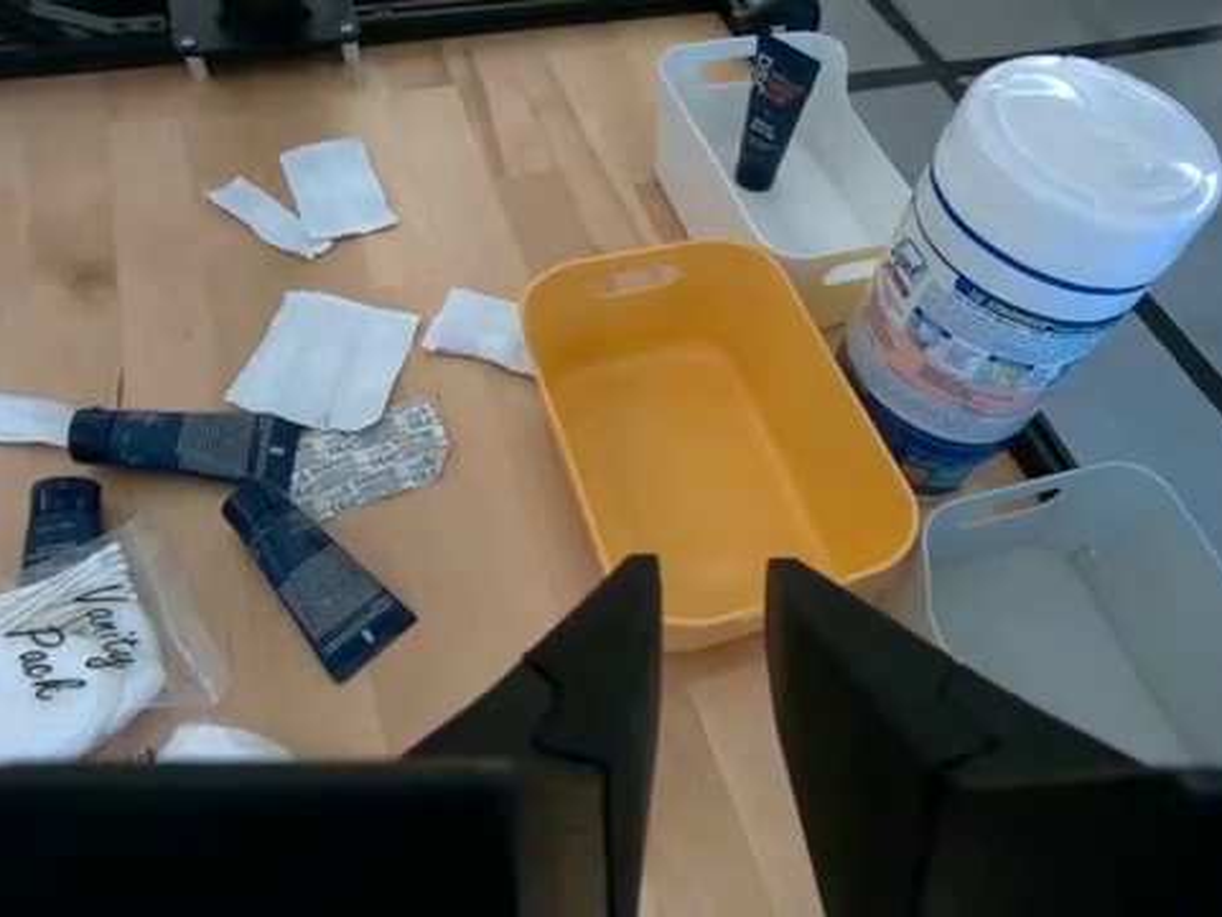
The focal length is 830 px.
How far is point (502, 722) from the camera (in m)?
0.06
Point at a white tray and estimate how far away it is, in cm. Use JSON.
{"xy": [826, 217], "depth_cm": 58.4}
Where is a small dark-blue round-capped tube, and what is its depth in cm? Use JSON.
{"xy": [785, 67], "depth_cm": 51.8}
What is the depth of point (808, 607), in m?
0.09
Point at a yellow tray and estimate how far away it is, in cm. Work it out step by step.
Position in the image: (734, 472)
Edges: (573, 483), (839, 372)
Size in pixels = √((839 − 573)² + (483 − 372)²) = 288 px
True size ≈ 15.2 cm
Distance = focal length × true size / size in pixels = 830 × 15.2 / 288 = 43.8 cm
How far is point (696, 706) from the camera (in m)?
0.40
